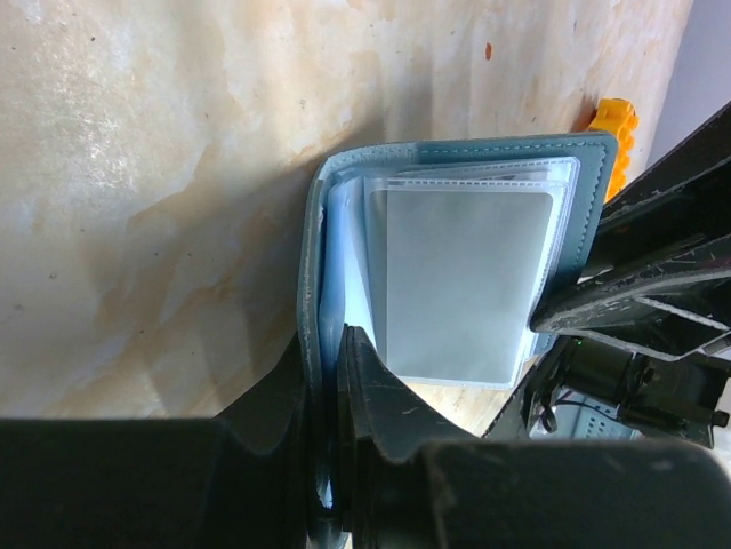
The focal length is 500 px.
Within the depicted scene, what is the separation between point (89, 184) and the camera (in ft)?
0.31

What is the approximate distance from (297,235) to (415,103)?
0.07 metres

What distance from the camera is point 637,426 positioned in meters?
0.49

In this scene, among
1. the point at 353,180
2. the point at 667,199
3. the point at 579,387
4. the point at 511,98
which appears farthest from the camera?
the point at 579,387

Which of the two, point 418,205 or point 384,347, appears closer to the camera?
point 418,205

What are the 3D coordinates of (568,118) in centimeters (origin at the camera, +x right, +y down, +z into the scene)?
(13.2, -10.2, 33.1)

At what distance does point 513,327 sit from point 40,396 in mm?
153

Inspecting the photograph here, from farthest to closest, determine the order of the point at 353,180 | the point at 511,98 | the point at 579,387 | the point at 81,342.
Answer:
1. the point at 579,387
2. the point at 511,98
3. the point at 353,180
4. the point at 81,342

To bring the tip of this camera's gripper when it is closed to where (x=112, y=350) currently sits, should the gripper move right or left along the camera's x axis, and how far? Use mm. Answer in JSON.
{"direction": "left", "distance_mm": 49}

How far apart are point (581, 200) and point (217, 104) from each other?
0.11 metres

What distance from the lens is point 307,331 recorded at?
4.70 inches

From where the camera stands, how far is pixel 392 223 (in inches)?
6.42

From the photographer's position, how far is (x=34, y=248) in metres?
0.09

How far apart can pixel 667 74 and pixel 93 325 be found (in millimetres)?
653

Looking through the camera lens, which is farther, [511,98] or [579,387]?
[579,387]

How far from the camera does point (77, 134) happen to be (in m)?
0.09

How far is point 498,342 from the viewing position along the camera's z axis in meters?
0.19

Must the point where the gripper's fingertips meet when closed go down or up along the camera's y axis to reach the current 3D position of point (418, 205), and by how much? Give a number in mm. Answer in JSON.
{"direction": "up", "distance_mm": 41}

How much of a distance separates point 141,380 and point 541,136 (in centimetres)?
13.0

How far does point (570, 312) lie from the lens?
0.585 feet

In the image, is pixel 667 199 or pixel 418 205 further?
pixel 667 199

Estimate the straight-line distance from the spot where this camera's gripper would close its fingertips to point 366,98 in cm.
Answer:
7.6

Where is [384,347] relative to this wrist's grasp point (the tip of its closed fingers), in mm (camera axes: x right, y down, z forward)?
(17, 9, 48)

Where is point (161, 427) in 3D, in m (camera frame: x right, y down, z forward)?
(-0.014, 0.011, 0.033)

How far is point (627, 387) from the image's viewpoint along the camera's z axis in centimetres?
50.2

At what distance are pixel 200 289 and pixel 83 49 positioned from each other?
61 mm

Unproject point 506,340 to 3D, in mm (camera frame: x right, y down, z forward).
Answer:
(54, 25, 193)
